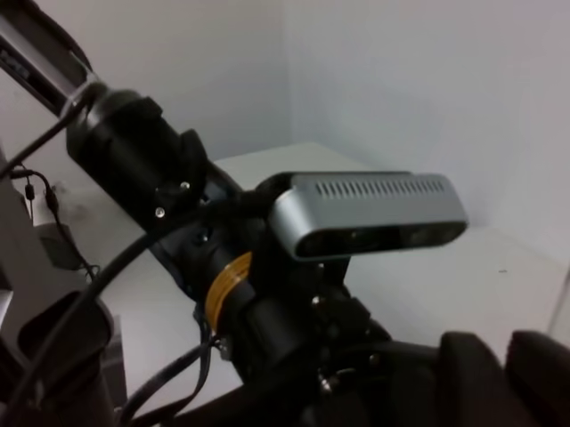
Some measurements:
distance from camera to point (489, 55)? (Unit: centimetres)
67.5
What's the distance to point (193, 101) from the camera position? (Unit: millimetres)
1135
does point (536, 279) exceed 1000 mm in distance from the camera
No.
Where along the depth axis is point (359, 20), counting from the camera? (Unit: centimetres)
89.7
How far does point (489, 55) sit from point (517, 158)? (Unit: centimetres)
13.2
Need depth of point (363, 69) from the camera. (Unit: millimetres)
928
